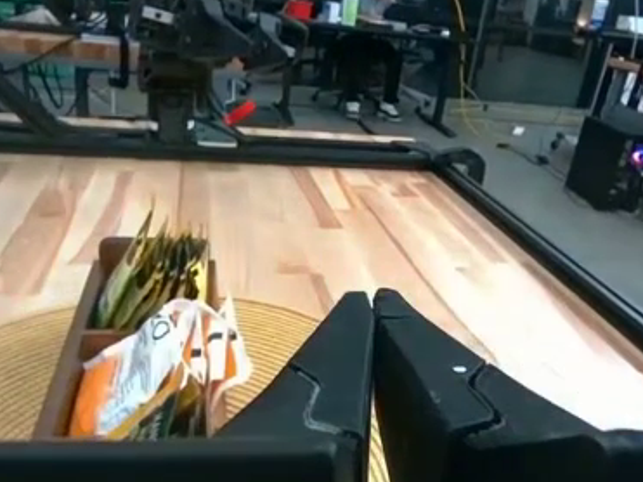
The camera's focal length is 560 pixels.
Which is closer: the spot at pixel (574,368), the spot at pixel (82,193)?
=> The spot at pixel (574,368).
What's the camera-distance offset of the spot at pixel (506,195) beyond the spot at pixel (486,271)? Answer in meters.
=> Around 2.769 m.
how far away is the spot at pixel (14,160) from the camera in this shot
Answer in meters.
=> Around 0.659 m.
Report the depth value at the spot at pixel (491,328). Answer in meters.
=> Around 0.450 m.
What is the depth value of the spot at pixel (179,129)? Answer in meters.
=> Around 0.715 m.
What's the distance between the spot at pixel (14,160) and the spot at pixel (491,328)? Answer in meters.
=> Around 0.562 m.
